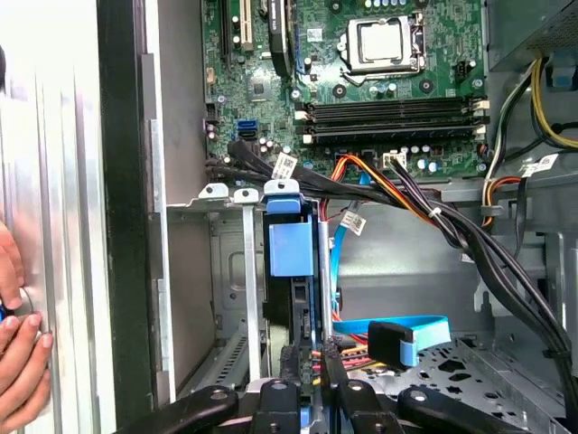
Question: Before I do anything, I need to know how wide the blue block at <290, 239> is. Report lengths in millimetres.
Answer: 21 millimetres

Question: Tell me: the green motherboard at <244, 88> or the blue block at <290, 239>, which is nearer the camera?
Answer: the blue block

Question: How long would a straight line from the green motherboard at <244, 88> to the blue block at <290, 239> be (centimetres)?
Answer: 19.4 centimetres

